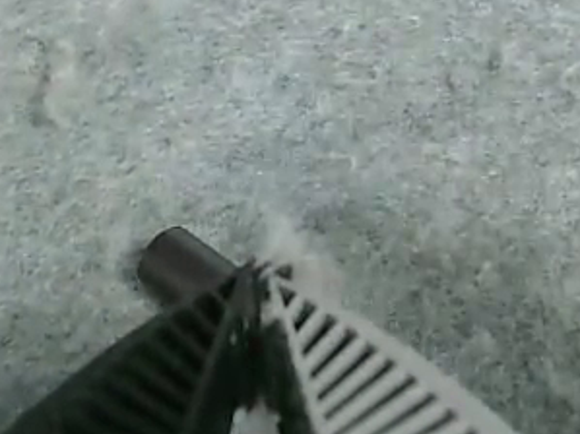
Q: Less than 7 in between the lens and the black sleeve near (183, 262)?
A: No
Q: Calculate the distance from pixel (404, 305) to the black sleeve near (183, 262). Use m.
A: 0.056 m
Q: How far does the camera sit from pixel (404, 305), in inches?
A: 8.7 in
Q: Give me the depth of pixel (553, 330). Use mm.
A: 214 mm
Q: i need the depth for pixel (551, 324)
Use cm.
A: 21.5 cm
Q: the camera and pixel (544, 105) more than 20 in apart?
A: No
